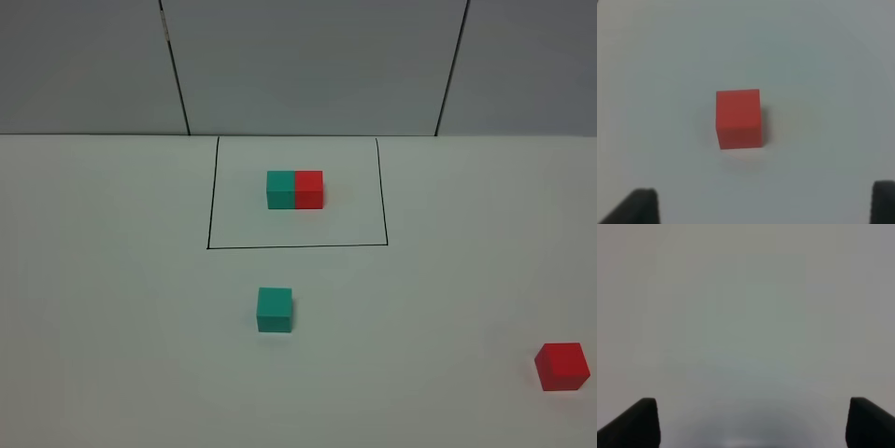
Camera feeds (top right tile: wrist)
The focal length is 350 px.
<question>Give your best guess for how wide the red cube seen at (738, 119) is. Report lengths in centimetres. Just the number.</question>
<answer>4.2</answer>
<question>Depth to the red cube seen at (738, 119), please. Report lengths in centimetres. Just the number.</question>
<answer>32.5</answer>
